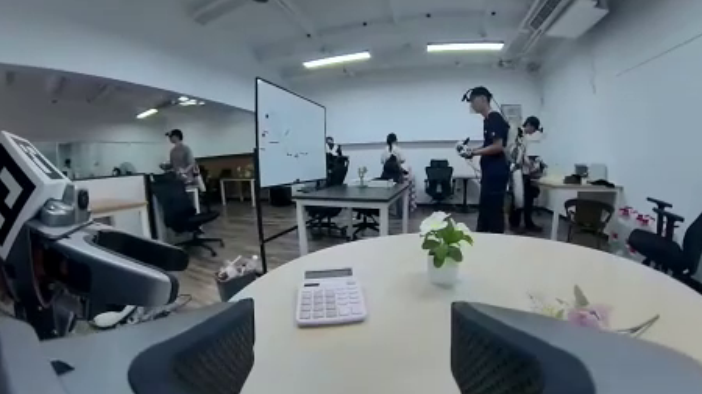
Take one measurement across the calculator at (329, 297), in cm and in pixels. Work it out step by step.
Physical size ≈ 12.3 cm
Edges: (298, 300), (362, 294)
Apparent size = √((362 - 298)² + (300 - 294)²) = 64 px
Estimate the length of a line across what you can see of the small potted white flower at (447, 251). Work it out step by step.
Physical size ≈ 8.5 cm
Edges: (424, 241), (463, 258)
Apparent size = √((463 - 424)² + (258 - 241)²) = 43 px
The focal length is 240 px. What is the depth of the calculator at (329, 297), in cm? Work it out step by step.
Depth = focal length × physical size / apparent size = 240 × 12.3 / 64 = 46.1 cm
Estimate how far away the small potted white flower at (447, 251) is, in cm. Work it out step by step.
Depth = focal length × physical size / apparent size = 240 × 8.5 / 43 = 47.4 cm
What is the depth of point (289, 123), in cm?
226.9
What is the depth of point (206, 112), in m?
5.740
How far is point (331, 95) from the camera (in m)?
5.547
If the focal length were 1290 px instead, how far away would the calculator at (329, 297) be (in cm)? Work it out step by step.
Depth = focal length × physical size / apparent size = 1290 × 12.3 / 64 = 247.9 cm
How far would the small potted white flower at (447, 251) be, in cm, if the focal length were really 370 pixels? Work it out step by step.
Depth = focal length × physical size / apparent size = 370 × 8.5 / 43 = 73.1 cm
